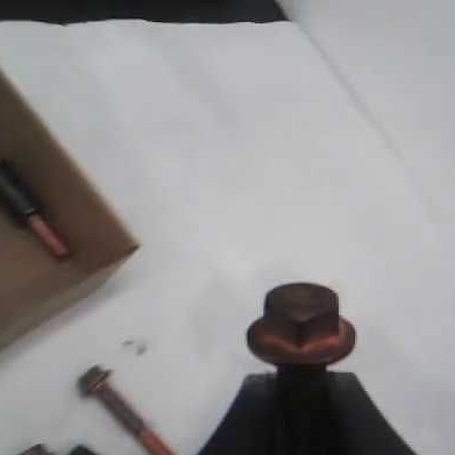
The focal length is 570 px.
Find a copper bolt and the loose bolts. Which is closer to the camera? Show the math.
Copper bolt: pixel (300, 326), depth ≈ 9.6 cm
Loose bolts: pixel (126, 413), depth ≈ 36.5 cm
Comparison: 9.6 < 36.5
Closer to the camera: copper bolt
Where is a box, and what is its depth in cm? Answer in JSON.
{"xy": [93, 221], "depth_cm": 37.8}
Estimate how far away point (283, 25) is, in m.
0.744
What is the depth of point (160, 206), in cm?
52.6
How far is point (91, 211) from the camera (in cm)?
37.6
